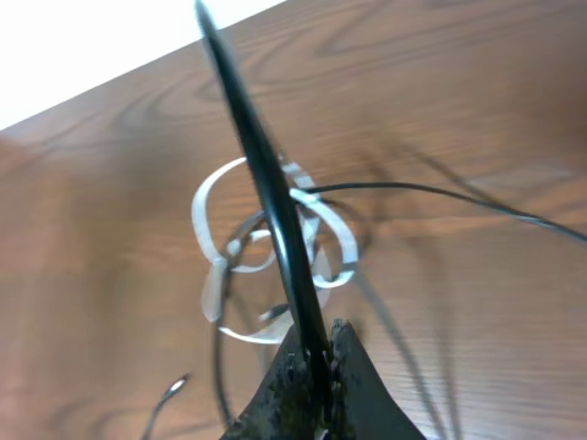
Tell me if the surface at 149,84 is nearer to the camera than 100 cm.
yes
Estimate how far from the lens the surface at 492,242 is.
32.6 cm
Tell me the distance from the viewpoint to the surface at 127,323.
54.3 cm
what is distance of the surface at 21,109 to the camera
86.1 cm
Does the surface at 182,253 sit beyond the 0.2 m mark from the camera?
yes
